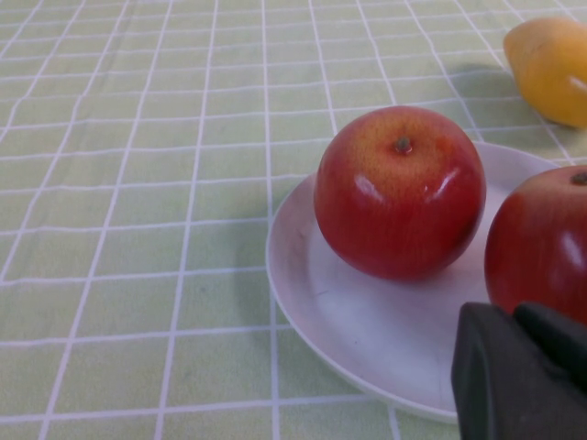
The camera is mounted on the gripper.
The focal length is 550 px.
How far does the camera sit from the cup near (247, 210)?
The camera can't see the cup from here.
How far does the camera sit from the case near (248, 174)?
This photo doesn't show any case.
